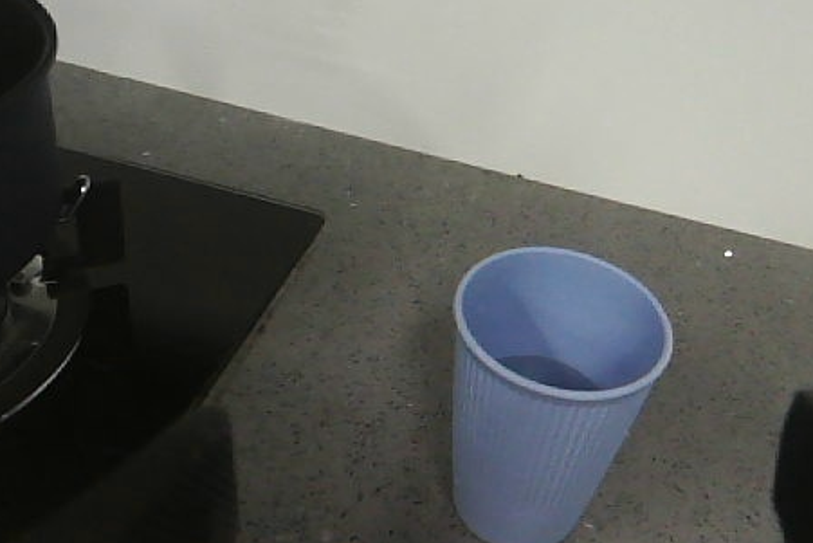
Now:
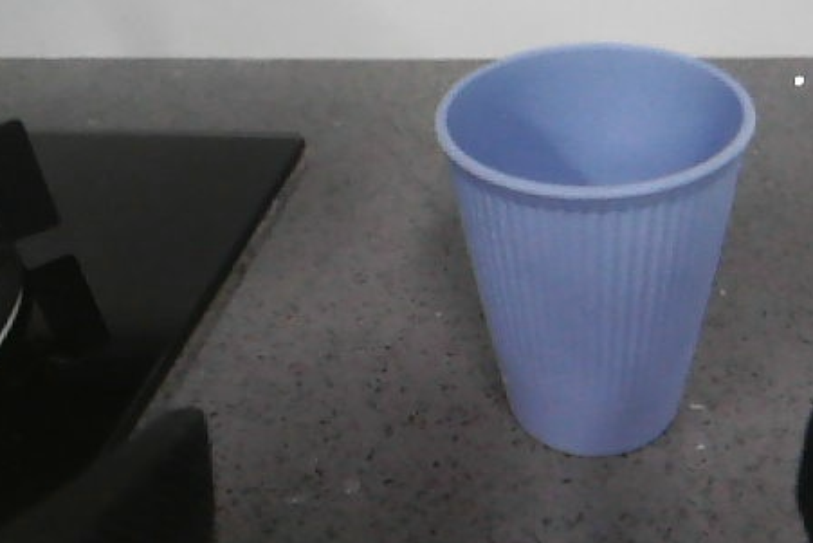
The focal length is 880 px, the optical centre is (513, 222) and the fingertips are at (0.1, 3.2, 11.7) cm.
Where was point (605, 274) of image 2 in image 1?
[547, 442]
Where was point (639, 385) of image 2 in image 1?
[552, 509]
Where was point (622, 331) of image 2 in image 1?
[550, 476]
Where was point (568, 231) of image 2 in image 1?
[530, 411]
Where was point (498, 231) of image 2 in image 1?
[482, 393]
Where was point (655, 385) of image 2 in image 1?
[563, 512]
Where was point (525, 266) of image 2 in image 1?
[494, 420]
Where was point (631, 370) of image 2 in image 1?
[550, 499]
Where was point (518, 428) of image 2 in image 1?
[455, 515]
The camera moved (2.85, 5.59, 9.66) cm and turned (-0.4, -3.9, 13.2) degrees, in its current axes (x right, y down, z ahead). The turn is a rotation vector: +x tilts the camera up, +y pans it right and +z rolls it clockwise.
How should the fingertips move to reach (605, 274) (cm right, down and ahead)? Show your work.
In image 1: (547, 442)
Lens distortion: small
With the camera's turn undone = (547, 442) rotated by (0.4, 3.9, -13.2) degrees = (656, 416)
Parallax in y = 416 - 274 = 142 px
Pixels from centre = 416 - 222 = 194 px
Depth = (focal length * move down - pixels from centre * move ahead) / parallax = (880 * 5.59 - 194 * 9.66) / 142 = (4919.2 - 1874.04) / 142 = 3045.16 / 142 = 21.4 cm
Right of the camera = (x - centre x) * depth / focal length = (605 - 513) * 21.4 / 880 = 2.2 cm
Down from the camera = (y - centre y) * depth / focal length = (274 - 222) * 21.4 / 880 = 1.3 cm
Offset = (right, down, depth) - fingertips = (2.2, 1.3, 21.4) - (0.1, 3.2, 11.7) = (2.1, -1.9, 9.7) cm
Between the fingers? no
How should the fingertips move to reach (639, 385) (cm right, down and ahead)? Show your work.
In image 1: (552, 509)
Lens distortion: small
With the camera's turn undone = (552, 509) rotated by (0.4, 3.9, -13.2) degrees = (676, 481)
Parallax in y = 481 - 385 = 96 px
Pixels from centre = 481 - 222 = 259 px
Depth = (focal length * move down - pixels from centre * move ahead) / parallax = (880 * 5.59 - 259 * 9.66) / 96 = (4919.2 - 2501.94) / 96 = 2417.26 / 96 = 25.2 cm
Right of the camera = (x - centre x) * depth / focal length = (639 - 513) * 25.2 / 880 = 3.6 cm
Down from the camera = (y - centre y) * depth / focal length = (385 - 222) * 25.2 / 880 = 4.7 cm
Offset = (right, down, depth) - fingertips = (3.6, 4.7, 25.2) - (0.1, 3.2, 11.7) = (3.5, 1.5, 13.5) cm
Between the fingers? no
